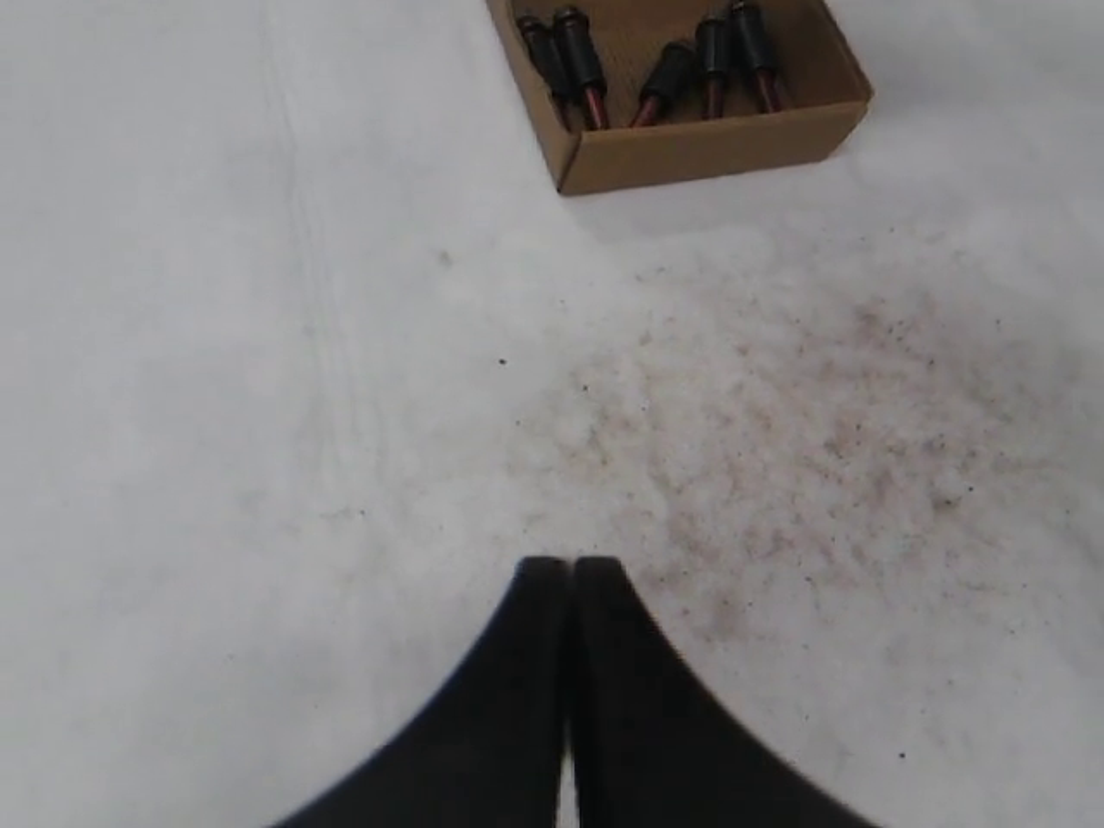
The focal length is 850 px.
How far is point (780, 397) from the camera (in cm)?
37.6
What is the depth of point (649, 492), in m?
0.343
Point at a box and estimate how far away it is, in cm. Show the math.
Location: (708, 154)
Edge pixels: (521, 98), (871, 98)
Size in pixels = 871 - 521 = 350 px
Physical size ≈ 17.0 cm
Depth = focal length × physical size / size in pixels = 850 × 17.0 / 350 = 41.3 cm
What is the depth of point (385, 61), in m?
0.414
